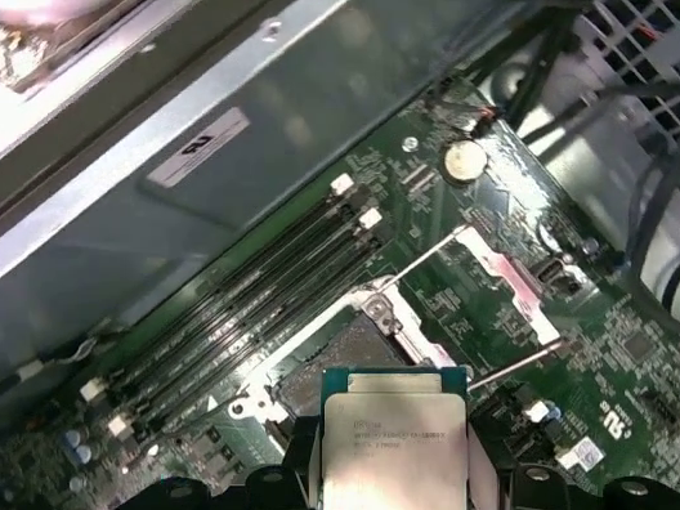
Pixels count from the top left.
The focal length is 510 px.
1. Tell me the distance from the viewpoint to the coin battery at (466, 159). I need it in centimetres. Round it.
Close to 24 cm.
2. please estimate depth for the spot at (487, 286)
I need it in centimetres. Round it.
The spot at (487, 286) sits about 25 cm away.
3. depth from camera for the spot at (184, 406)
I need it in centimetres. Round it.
It's about 25 cm away.
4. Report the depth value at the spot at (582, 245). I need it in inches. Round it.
Roughly 10 in from the viewpoint.
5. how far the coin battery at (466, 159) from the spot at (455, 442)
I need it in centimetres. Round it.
They're about 14 cm apart.
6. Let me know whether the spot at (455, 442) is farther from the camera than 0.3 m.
No
